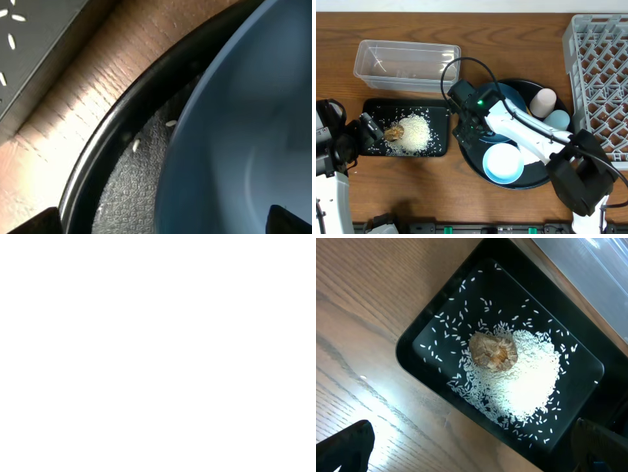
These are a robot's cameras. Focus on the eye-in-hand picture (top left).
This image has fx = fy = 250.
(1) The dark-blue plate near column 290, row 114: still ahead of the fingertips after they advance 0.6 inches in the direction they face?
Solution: yep
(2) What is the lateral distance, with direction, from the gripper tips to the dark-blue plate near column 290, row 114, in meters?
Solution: 0.056 meters right.
